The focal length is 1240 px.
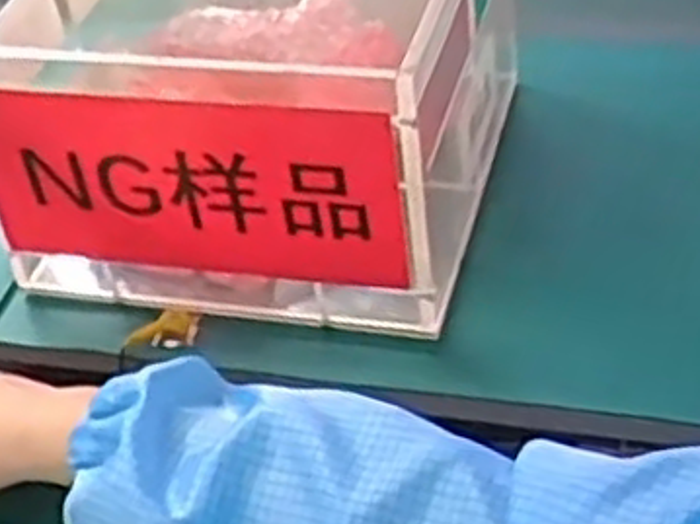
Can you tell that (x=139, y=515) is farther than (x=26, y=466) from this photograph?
No

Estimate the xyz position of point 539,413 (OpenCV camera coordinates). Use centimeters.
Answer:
(9.5, 7.7, 62.8)

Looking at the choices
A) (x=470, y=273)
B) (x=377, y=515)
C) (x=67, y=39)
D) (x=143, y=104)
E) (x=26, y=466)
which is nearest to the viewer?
(x=377, y=515)

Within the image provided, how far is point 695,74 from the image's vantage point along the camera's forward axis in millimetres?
799

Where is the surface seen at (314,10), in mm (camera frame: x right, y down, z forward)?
(-21, -147, 728)

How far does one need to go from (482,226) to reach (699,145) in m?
0.147

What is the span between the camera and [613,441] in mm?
622

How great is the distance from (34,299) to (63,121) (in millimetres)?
137

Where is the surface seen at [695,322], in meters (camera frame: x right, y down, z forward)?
(0.178, 0.031, 0.641)

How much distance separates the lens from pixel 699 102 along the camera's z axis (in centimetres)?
77.7

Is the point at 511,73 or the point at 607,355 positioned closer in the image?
the point at 607,355

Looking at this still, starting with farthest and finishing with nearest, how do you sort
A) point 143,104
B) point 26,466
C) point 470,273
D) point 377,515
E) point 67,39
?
point 67,39, point 470,273, point 143,104, point 26,466, point 377,515

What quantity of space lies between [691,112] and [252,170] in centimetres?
30.6

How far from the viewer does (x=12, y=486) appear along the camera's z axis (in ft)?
1.840

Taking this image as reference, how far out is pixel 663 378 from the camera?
61.9 centimetres

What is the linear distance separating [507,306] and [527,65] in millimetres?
233

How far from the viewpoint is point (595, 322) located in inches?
25.55

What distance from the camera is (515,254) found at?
68.9 centimetres

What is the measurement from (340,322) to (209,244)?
82 mm

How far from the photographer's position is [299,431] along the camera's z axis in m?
0.503

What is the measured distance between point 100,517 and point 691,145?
0.431 metres

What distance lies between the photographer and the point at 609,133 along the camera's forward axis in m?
0.765

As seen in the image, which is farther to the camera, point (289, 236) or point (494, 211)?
point (494, 211)
